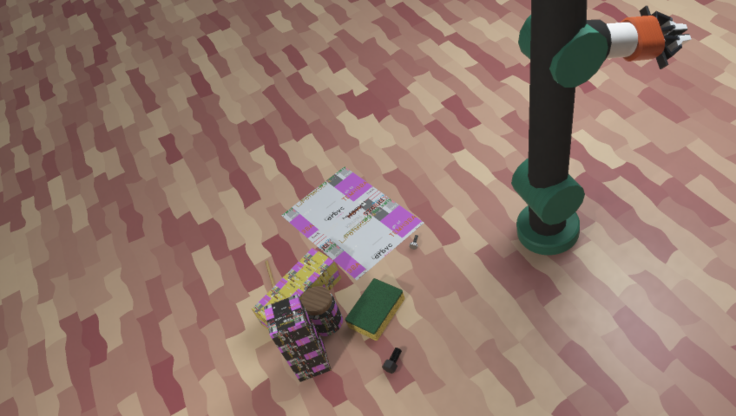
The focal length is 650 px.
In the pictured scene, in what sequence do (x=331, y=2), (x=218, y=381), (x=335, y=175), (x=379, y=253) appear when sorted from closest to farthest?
(x=218, y=381) → (x=379, y=253) → (x=335, y=175) → (x=331, y=2)

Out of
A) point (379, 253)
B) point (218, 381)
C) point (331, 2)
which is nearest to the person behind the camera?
point (218, 381)

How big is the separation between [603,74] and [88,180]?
4.770 ft

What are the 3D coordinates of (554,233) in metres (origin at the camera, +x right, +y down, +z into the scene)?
(0.388, 0.053, 1.357)

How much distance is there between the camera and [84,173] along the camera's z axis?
189.6 centimetres

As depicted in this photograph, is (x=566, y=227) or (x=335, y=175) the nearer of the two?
(x=566, y=227)

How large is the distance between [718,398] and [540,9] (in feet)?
2.370

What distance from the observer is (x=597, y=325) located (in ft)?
4.093

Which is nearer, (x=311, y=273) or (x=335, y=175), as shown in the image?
(x=311, y=273)

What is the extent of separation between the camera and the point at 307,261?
1.415 m

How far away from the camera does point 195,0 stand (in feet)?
7.984

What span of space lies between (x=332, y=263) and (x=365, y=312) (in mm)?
135

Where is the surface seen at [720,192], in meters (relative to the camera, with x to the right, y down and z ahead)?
(0.749, -0.032, 1.383)

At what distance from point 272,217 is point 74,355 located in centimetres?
54.9

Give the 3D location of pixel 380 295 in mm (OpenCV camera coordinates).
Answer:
(26, 182, 1360)

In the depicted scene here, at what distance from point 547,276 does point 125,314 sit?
0.956 metres

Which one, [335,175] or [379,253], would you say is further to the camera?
[335,175]

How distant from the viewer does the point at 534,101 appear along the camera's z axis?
1.125m

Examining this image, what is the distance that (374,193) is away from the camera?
159.6 centimetres

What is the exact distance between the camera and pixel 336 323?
134.2 centimetres

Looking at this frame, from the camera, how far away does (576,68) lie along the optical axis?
3.456ft

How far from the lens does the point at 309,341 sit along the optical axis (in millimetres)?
1213

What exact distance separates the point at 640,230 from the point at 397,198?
1.782ft
